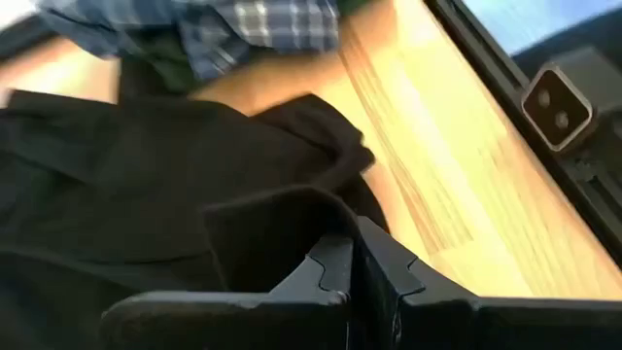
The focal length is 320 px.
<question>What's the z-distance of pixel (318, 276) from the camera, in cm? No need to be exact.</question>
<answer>Around 6 cm</answer>
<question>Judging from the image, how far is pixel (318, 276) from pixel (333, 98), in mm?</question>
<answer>Around 240 mm</answer>
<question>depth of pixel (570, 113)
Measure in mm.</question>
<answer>Around 189 mm</answer>
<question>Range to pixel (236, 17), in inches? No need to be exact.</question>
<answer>Around 11 in</answer>
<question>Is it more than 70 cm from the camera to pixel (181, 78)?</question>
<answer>No</answer>
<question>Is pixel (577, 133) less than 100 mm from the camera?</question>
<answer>No</answer>
